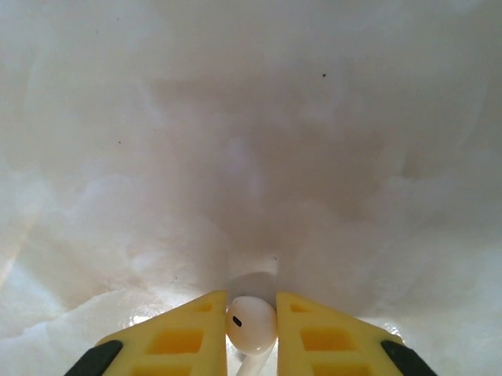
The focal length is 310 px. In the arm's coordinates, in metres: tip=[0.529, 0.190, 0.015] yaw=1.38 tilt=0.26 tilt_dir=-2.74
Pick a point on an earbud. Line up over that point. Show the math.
Earbud: pixel (252, 319)
Spot straight below the gripper: (253, 307)
Error right in the picture ≈ 0.000 m
Error up in the picture ≈ 0.000 m
Picture right, in the arm's axes = (cos(yaw), sin(yaw)) = (cos(1.38), sin(1.38)) = (0.190, 0.982)
Picture up, in the arm's axes = (-sin(yaw), cos(yaw)) = (-0.982, 0.190)
Move = error right × picture right + error up × picture up = 0.000 × (0.190, 0.982) + 0.000 × (-0.982, 0.190) = (0.000, 0.000) m
New position = tip + move = (0.529, 0.190) + (0.000, 0.000) = (0.529, 0.190) m
Length of the move = √(0.000² + 0.000²) = 0.000 m
Already lined up (within 0.02 m)? 0.000 < 0.02, so yes
